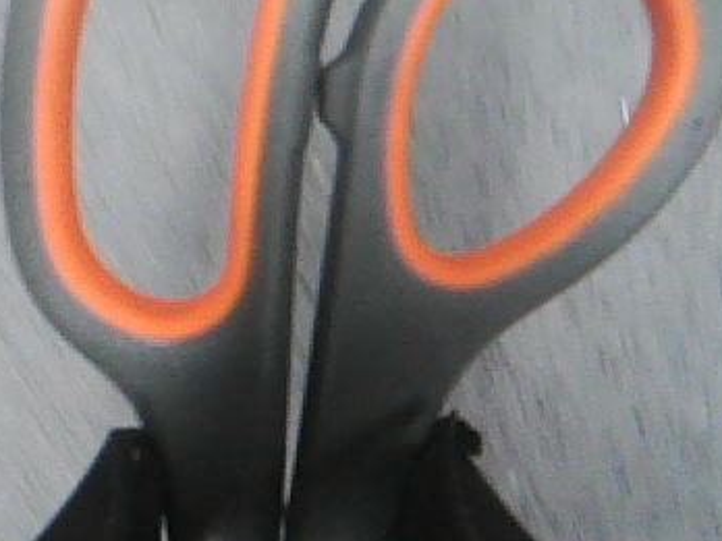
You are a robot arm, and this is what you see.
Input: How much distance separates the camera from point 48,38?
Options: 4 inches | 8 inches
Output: 4 inches
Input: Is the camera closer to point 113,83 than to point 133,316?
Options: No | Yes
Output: No
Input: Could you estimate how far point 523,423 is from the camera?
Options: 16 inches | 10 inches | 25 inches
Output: 10 inches
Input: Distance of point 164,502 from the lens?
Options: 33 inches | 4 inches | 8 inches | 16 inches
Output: 4 inches
